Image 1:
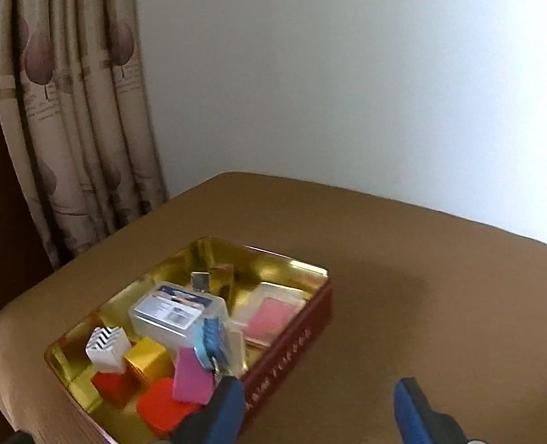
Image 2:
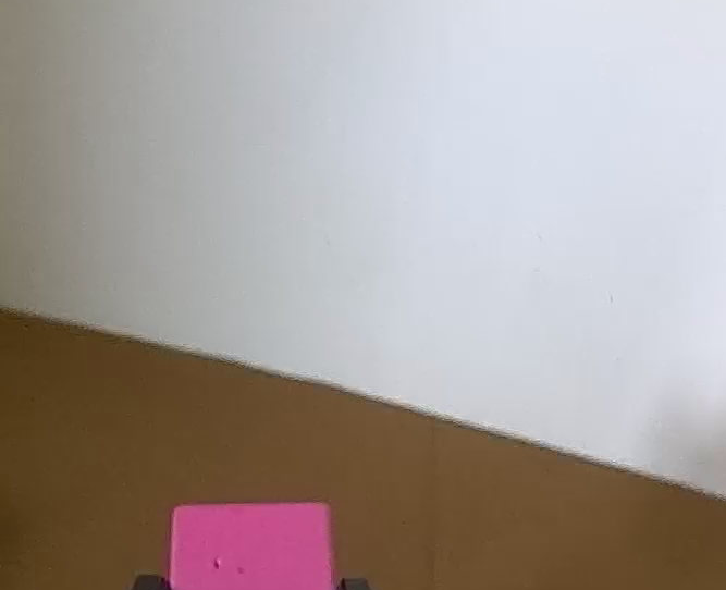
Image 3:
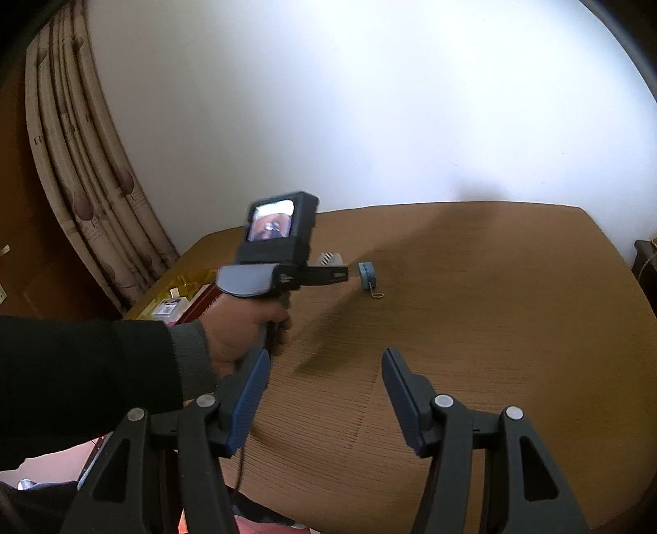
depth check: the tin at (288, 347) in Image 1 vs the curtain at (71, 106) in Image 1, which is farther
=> The curtain.
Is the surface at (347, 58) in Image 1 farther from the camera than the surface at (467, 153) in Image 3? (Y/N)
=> Y.
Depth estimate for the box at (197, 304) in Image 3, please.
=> 41.0 centimeters.
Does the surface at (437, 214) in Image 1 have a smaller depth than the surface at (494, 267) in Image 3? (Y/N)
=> N.
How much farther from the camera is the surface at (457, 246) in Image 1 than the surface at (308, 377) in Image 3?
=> 15.7 centimeters.
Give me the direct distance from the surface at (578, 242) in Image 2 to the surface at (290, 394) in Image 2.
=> 24.4 centimeters.
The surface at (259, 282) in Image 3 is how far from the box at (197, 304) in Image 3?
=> 26.0 centimeters.
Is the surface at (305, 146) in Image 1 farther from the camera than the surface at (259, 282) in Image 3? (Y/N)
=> Y.
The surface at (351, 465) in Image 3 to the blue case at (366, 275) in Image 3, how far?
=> 25.5 centimeters.
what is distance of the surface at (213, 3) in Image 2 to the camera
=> 42.5 centimeters.
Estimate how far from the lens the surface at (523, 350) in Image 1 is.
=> 26.2 centimeters.
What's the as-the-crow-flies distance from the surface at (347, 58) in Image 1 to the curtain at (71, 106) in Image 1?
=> 68.3 centimeters.
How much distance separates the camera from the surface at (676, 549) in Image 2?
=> 45.9 centimeters.
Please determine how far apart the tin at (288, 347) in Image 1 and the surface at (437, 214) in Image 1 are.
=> 39.7 centimeters.
